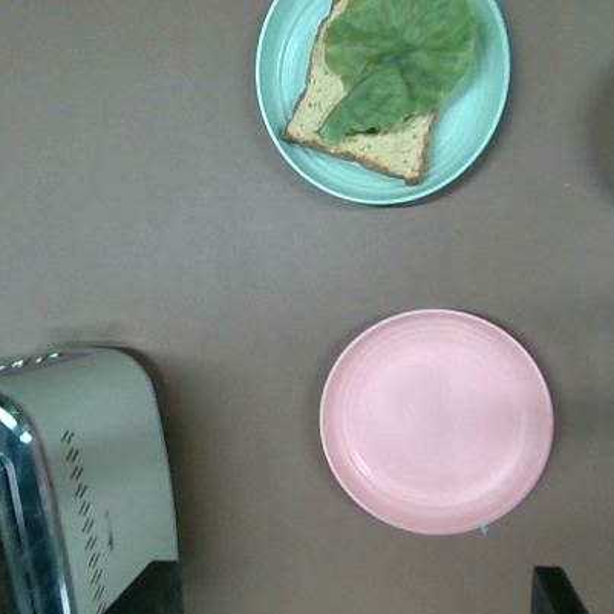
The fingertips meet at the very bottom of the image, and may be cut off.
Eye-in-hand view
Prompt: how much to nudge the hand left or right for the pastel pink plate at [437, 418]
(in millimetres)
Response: For the pastel pink plate at [437, 418]: 47 millimetres to the right.

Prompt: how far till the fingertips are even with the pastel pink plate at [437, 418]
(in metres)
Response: Looks like 0.366 metres.

